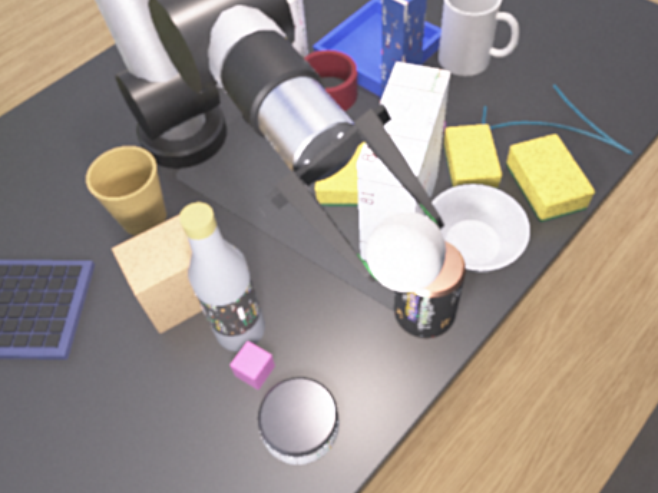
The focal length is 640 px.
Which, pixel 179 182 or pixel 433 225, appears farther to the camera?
pixel 179 182

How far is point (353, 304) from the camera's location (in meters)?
0.79

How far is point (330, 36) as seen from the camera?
1.01m

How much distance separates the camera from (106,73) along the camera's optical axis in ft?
3.40

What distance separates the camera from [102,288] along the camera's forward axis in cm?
81.9

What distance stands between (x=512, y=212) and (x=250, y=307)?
1.146 feet

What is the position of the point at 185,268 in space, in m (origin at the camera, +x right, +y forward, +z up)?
(-0.157, 0.712, -0.024)

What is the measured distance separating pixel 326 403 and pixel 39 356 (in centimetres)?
34.5

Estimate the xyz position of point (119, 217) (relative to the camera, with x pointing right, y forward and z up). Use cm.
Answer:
(-26.3, 81.3, 3.7)

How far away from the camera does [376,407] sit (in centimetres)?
71.5

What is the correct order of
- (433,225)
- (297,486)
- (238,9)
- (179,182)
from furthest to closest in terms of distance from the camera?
(179,182) → (297,486) → (238,9) → (433,225)

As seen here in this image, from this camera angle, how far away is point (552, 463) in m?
1.29

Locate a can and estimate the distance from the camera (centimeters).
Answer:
(298, 420), 67.7 centimeters

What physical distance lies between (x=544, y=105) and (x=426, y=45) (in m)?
0.20

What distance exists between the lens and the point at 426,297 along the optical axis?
666mm

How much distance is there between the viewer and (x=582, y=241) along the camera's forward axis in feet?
5.13

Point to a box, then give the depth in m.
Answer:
[413,135], 0.674 m

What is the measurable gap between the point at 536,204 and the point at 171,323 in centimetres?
48.0

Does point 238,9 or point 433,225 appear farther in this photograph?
point 238,9

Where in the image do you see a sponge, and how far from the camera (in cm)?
(549, 178), 82.0 cm
